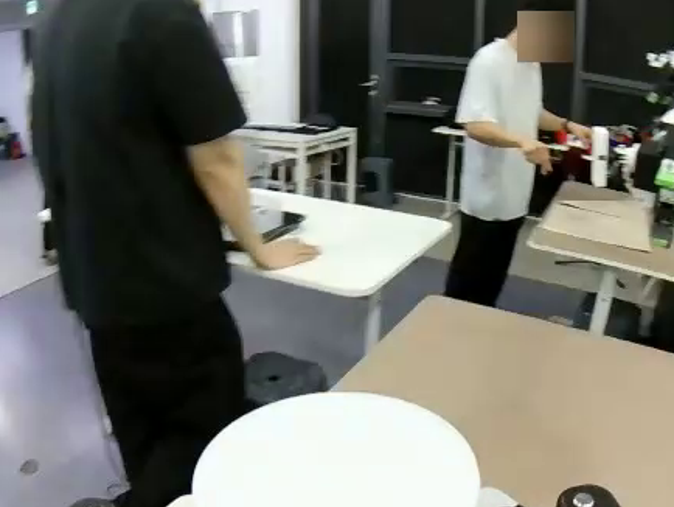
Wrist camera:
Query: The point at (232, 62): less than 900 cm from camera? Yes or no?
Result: yes
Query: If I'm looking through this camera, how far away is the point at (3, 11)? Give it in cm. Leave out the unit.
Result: 614.4
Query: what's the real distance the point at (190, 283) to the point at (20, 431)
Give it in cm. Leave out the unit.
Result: 144.6
